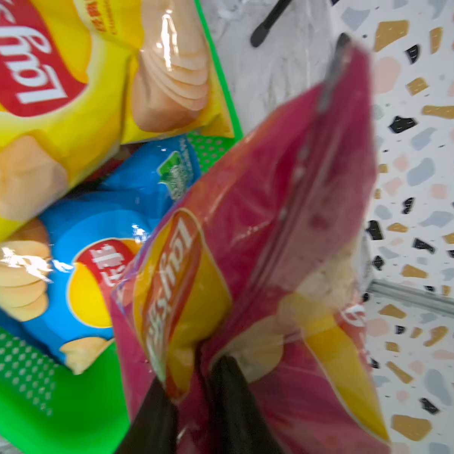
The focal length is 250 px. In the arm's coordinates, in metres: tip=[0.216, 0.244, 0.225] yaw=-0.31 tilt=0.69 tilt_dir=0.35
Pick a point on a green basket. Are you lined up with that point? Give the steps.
Green basket: at (59, 412)
Where the gripper would land if lowered straight down: (113, 284)
Error right in the picture: about -0.040 m
Error up in the picture: about -0.088 m
Picture right, in the arm's axes = (cos(yaw), sin(yaw)) = (cos(-0.31), sin(-0.31)) = (0.952, -0.305)
Picture up, in the arm's axes = (-sin(yaw), cos(yaw)) = (0.305, 0.952)
Move = error right * picture right + error up * picture up = -0.040 * (0.952, -0.305) + (-0.088) * (0.305, 0.952) = (-0.065, -0.072) m
Target = tip + move = (0.216, 0.244) + (-0.065, -0.072) = (0.151, 0.172) m
Length of the move = sqrt((-0.065)^2 + (-0.072)^2) = 0.097 m
Lined up (within 0.02 m)? 0.097 >= 0.02, so no
